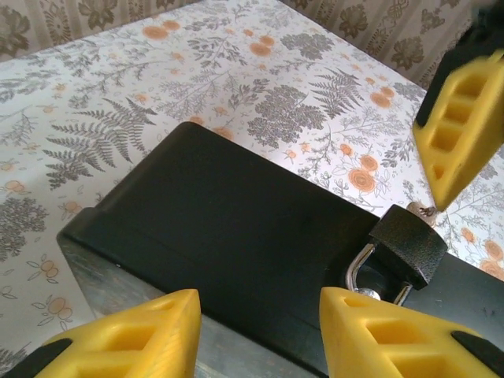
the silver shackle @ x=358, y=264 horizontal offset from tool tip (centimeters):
4 right
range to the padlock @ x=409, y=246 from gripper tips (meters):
0.08
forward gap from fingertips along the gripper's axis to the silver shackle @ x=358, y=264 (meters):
0.03
